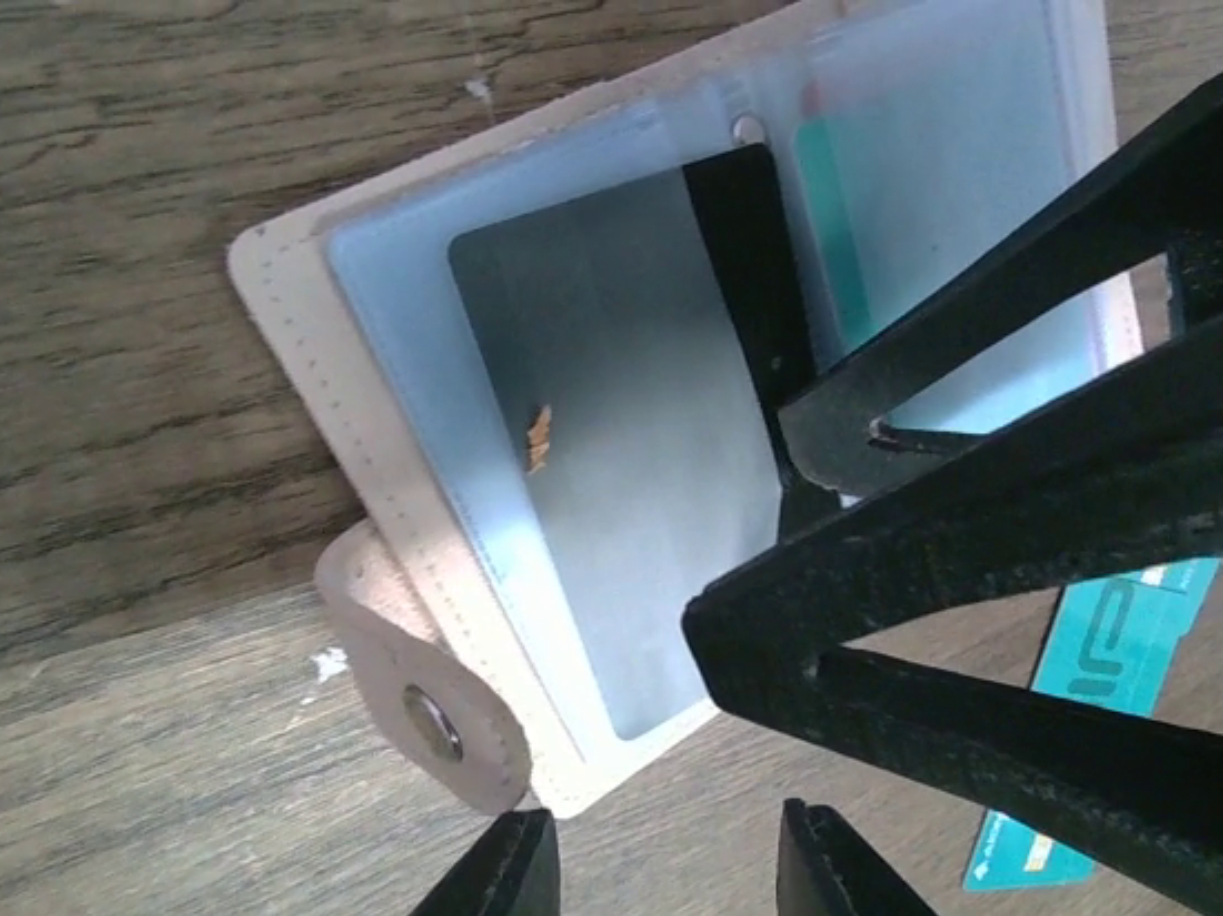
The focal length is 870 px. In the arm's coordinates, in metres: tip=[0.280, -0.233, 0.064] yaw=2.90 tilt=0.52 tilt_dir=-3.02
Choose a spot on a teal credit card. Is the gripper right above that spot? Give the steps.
Teal credit card: at (1117, 628)
Going straight down, the gripper lands at: (516, 688)
Gap right in the image ≈ 0.160 m
Gap up in the image ≈ -0.020 m (measured in the arm's xy plane; from this camera angle, the point appears above the landing spot)
Image right, in the arm's axes = (cos(yaw), sin(yaw)) = (cos(2.90), sin(2.90)) = (-0.971, 0.239)
Image up, in the arm's axes = (-sin(yaw), cos(yaw)) = (-0.239, -0.971)
Move = gap right × image right + gap up × image up = 0.160 × (-0.971, 0.239) + (-0.020) × (-0.239, -0.971) = (-0.151, 0.058) m
Goal = tip + move = (0.280, -0.233) + (-0.151, 0.058) = (0.129, -0.175) m
Distance to move = √((-0.151)² + 0.058²) = 0.162 m
Lined up (within 0.02 m)? 0.162 ≥ 0.02, so no
